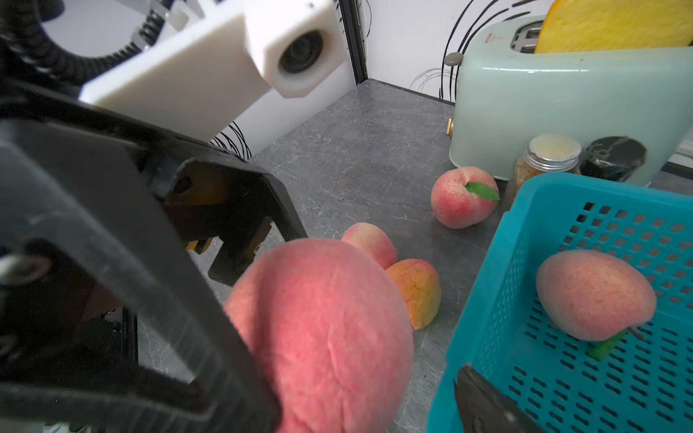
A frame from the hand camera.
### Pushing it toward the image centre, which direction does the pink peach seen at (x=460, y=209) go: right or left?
left

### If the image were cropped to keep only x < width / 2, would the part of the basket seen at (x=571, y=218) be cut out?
yes

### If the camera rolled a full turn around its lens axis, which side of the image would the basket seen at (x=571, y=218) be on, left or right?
right

